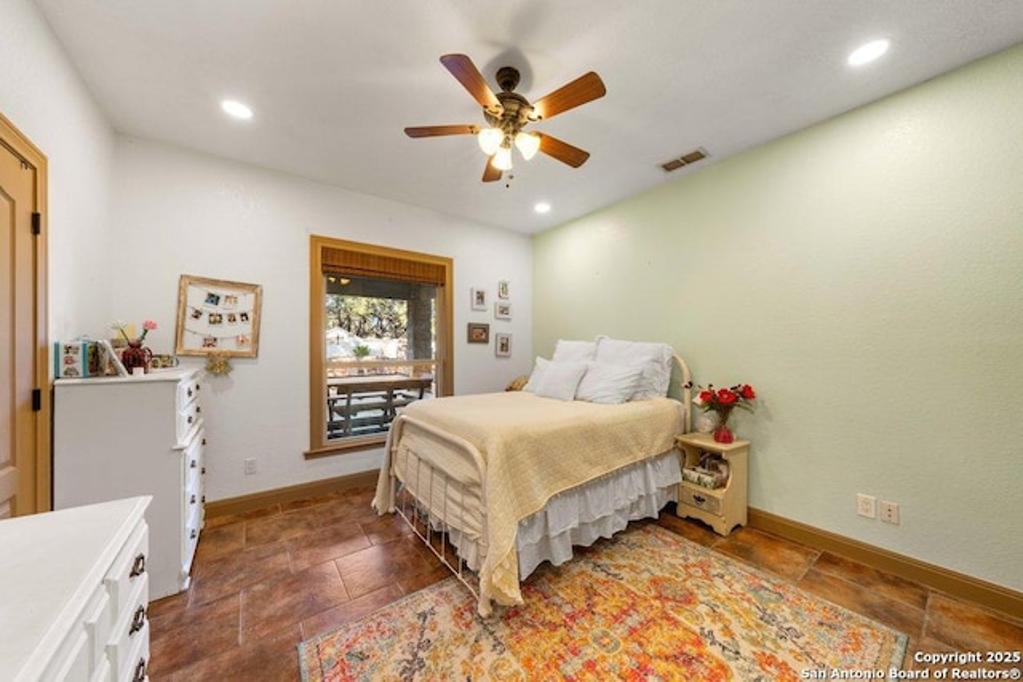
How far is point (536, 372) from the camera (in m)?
3.398
